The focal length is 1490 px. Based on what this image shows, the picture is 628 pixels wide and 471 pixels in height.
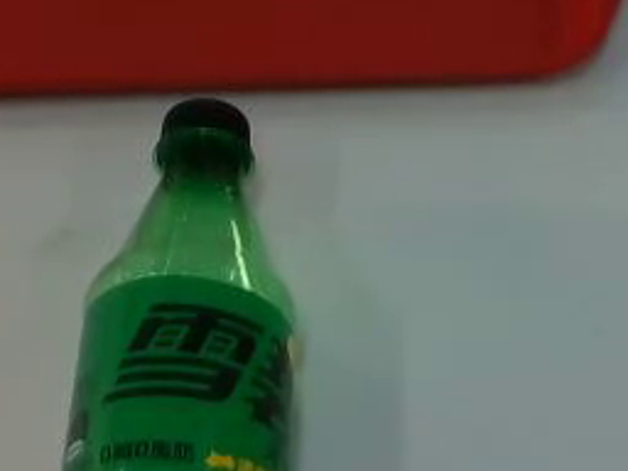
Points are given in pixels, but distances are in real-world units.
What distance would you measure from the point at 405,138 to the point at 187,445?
17.3cm

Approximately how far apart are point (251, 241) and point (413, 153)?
0.079 metres

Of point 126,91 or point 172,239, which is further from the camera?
point 126,91

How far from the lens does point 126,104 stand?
21.34 inches

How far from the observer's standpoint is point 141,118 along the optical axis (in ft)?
1.762

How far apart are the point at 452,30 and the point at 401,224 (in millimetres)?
92

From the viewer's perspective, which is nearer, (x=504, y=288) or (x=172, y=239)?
(x=172, y=239)

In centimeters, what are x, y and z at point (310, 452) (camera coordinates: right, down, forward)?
(-0.1, 6.4, 44.3)

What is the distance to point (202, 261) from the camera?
1.397 ft

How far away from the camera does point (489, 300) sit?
0.470 meters

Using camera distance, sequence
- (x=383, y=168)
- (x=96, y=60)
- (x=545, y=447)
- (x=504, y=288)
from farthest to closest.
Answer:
(x=96, y=60)
(x=383, y=168)
(x=504, y=288)
(x=545, y=447)

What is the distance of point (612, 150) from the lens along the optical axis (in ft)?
1.655

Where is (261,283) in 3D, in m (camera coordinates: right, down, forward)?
(-0.015, 0.014, 0.433)

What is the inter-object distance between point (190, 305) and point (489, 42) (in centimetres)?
18.6

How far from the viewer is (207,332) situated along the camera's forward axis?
405 mm

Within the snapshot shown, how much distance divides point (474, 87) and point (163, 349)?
0.182 metres

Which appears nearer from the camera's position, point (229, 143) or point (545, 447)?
point (545, 447)

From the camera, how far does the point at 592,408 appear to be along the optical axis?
441 millimetres

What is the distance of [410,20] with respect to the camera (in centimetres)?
55.1

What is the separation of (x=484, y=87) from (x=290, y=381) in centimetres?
15.4

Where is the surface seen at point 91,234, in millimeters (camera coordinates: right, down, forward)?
(-73, -1, 505)

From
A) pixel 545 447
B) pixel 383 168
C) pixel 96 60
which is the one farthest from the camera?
pixel 96 60

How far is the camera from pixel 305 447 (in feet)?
1.457
